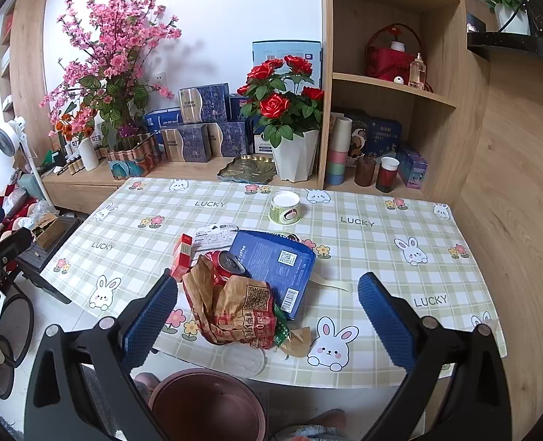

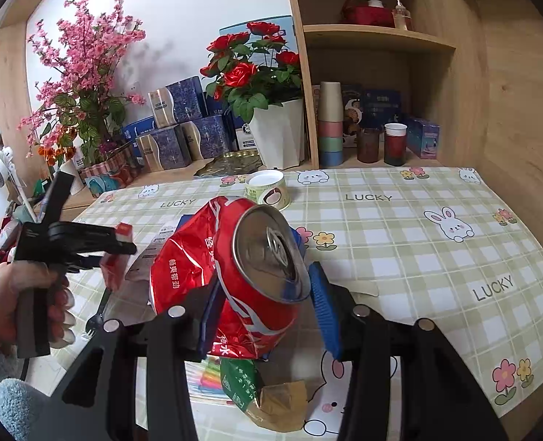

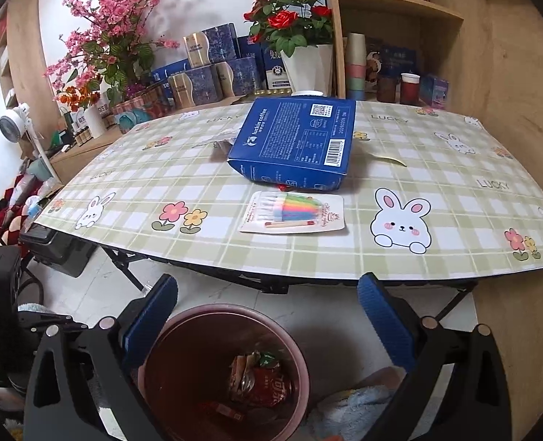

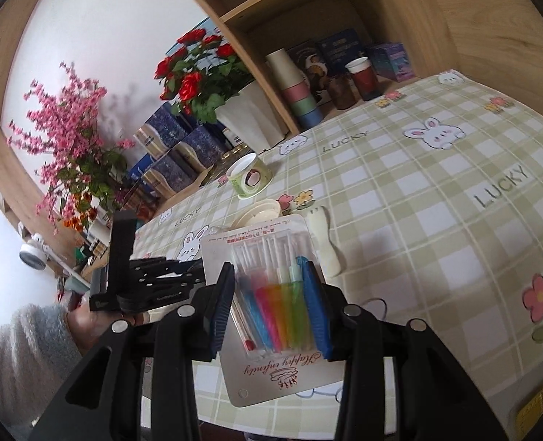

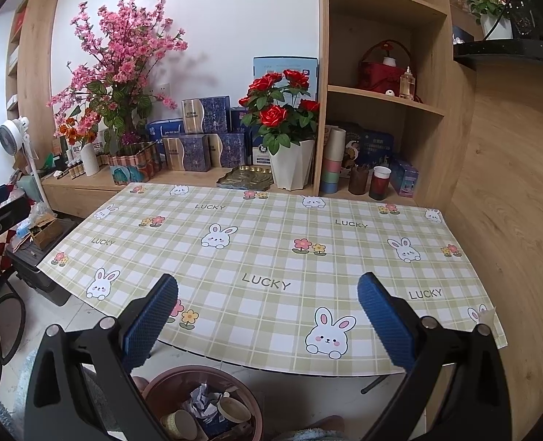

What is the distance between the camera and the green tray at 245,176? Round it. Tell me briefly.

Estimated at 91 cm.

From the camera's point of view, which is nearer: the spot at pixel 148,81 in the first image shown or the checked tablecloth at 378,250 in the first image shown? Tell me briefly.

the checked tablecloth at 378,250 in the first image shown

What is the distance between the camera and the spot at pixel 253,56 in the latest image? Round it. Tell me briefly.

Maybe 83 cm.

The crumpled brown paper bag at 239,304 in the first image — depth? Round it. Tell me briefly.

Approximately 30 cm.

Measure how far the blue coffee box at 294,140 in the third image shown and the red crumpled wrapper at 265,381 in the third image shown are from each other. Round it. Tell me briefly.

roughly 46 cm

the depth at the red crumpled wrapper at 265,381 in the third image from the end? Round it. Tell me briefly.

Somewhere near 39 cm.

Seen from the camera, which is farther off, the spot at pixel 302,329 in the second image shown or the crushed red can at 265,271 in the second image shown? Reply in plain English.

Farther: the spot at pixel 302,329 in the second image shown

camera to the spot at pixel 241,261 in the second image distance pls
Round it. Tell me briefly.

10 cm, roughly.

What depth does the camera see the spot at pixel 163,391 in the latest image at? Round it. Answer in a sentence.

That's 37 cm.

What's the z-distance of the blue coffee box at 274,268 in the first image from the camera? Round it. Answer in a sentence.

The camera is 37 cm from the blue coffee box at 274,268 in the first image.

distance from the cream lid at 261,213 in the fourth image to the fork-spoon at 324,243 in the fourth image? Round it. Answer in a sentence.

It comes to 14 cm.

